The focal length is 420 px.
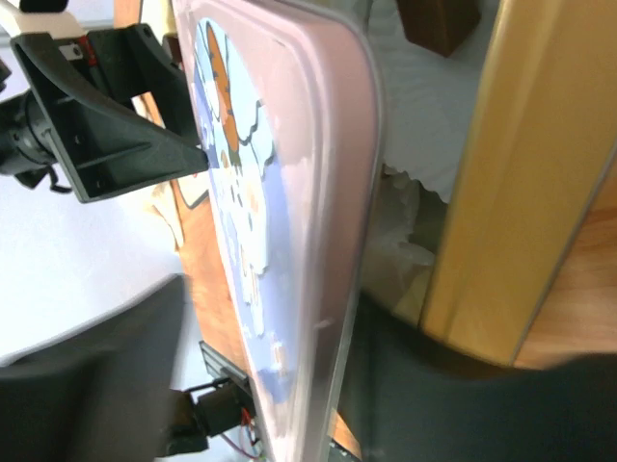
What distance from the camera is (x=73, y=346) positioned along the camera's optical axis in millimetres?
79

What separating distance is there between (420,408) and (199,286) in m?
0.707

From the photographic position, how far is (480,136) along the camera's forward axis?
88 millimetres

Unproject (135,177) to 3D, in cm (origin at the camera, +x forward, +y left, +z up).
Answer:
(25.2, 10.9, 3.4)

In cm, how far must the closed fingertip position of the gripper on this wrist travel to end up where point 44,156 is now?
24.2

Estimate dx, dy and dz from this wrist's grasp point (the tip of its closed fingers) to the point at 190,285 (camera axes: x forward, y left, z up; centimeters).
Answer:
(67.3, 22.1, -9.1)

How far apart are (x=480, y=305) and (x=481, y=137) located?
0.053 m

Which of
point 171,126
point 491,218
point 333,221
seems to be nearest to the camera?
point 333,221

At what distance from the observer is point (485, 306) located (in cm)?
12.1

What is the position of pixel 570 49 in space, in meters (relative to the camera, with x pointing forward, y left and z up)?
(0.085, -0.051, 0.036)

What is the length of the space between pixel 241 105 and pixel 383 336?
0.077 m

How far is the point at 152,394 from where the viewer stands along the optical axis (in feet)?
0.340

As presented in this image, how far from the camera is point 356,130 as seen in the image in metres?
0.071

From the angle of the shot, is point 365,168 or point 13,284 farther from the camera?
point 13,284

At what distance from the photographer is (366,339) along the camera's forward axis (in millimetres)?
98

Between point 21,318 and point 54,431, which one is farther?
point 21,318

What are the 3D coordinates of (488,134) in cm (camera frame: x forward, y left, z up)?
(8.8, -3.7, 2.0)

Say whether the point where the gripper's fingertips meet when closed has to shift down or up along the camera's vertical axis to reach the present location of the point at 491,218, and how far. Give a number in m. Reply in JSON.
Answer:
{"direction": "up", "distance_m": 0.022}

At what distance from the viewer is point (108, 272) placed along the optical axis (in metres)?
0.831

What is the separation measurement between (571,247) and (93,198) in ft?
0.802

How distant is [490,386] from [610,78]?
0.275 feet

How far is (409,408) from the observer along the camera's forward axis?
2.64 inches

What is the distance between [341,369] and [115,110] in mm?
204

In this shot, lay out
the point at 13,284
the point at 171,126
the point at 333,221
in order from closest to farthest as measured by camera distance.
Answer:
the point at 333,221, the point at 171,126, the point at 13,284

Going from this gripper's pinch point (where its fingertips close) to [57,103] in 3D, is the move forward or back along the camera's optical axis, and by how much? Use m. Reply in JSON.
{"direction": "forward", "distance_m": 0.081}

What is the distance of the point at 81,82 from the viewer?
0.757ft
